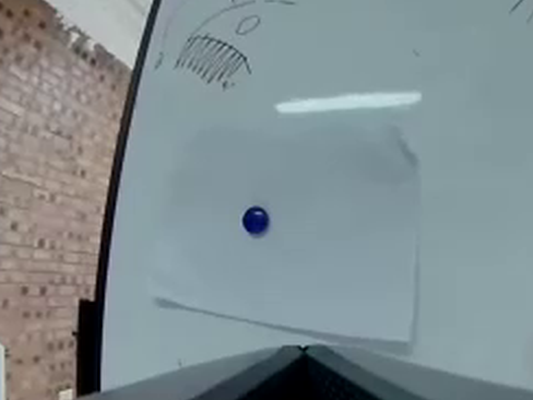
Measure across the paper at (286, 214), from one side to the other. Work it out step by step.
Real span ≈ 21.5 cm
Edges: (281, 325), (291, 120)
Span in the image = √((291 − 281)² + (325 − 120)²) = 205 px
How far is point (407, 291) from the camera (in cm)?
28.4
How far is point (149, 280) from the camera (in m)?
0.369
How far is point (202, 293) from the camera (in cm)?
34.5
